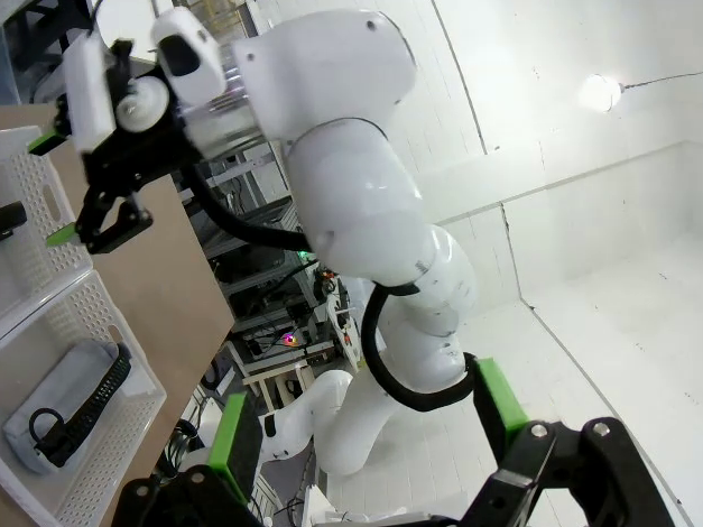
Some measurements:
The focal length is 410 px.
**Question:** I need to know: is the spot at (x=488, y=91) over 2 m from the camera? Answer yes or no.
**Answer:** Yes

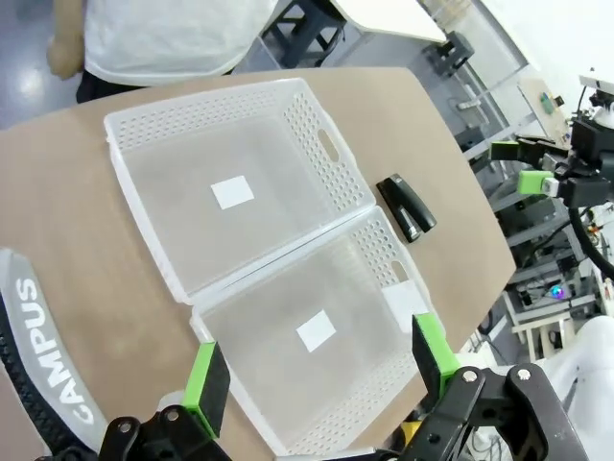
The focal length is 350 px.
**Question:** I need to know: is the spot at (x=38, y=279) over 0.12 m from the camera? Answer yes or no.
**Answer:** Yes

